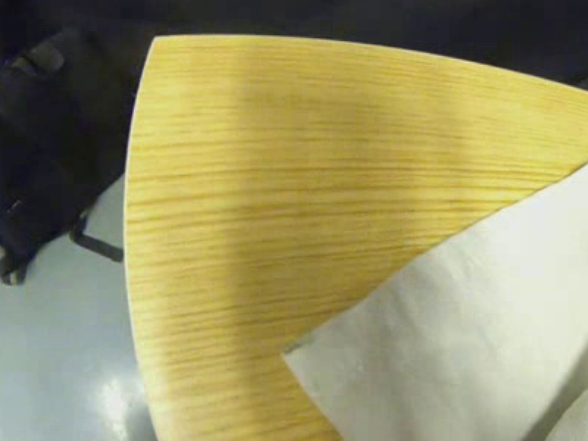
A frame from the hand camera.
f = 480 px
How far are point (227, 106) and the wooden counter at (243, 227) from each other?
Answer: Straight line: 5.8 cm.
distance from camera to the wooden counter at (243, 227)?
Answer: Close to 17.6 cm.
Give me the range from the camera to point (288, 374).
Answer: It's 16.1 cm away.
